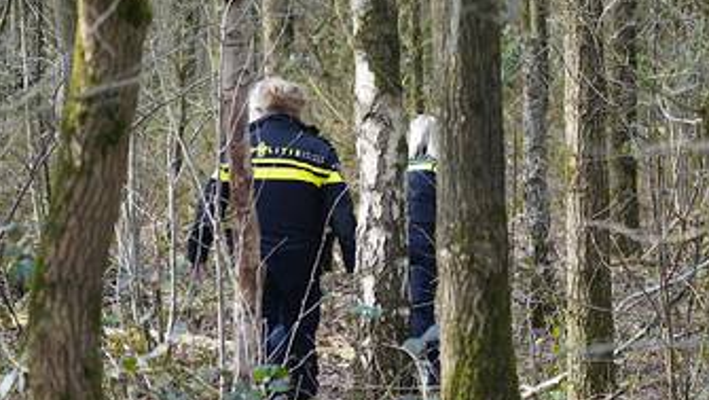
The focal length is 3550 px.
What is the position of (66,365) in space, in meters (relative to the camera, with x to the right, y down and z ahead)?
(-0.79, 0.45, 9.72)

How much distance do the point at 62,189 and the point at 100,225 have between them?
0.16 meters

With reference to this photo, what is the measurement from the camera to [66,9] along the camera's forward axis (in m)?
21.9

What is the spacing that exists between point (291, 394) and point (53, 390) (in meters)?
9.40

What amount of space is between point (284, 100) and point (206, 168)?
13.9 m

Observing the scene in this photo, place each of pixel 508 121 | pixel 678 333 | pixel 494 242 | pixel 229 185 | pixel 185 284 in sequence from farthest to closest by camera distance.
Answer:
pixel 508 121, pixel 185 284, pixel 678 333, pixel 229 185, pixel 494 242

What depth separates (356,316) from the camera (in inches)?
734

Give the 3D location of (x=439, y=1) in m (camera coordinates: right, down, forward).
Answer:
(0.28, -0.66, 11.73)

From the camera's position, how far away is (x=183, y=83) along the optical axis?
940 inches

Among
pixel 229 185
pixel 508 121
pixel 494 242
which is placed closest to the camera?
pixel 494 242

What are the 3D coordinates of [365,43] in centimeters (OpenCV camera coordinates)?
(6, -82, 1867)

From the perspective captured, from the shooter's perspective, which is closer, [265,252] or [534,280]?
[265,252]

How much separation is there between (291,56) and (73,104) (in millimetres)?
19316

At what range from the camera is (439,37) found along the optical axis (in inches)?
447

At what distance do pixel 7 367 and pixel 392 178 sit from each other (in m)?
4.13

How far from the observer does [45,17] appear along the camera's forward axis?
3020cm

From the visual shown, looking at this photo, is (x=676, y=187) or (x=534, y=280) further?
(x=534, y=280)

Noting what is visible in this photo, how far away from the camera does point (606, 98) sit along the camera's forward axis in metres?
19.0

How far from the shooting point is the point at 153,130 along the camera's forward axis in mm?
31637

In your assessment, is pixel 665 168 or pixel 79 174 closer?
pixel 79 174

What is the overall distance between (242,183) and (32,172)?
2170mm

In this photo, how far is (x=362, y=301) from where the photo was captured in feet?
62.0

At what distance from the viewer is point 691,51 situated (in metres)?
25.7
